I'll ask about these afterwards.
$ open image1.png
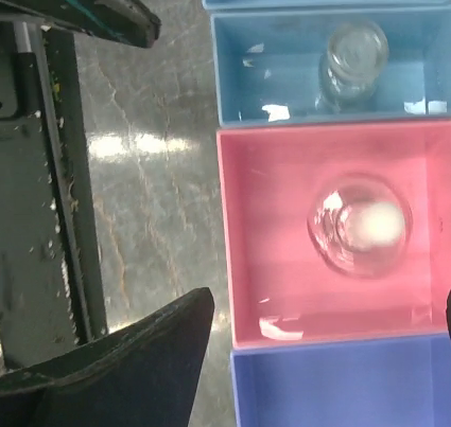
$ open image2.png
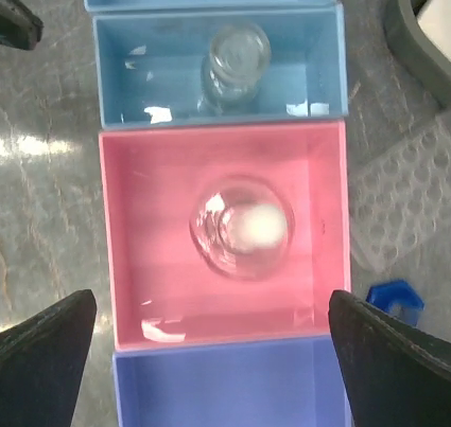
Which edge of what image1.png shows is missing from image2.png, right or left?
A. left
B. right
A
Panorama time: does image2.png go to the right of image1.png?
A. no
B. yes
B
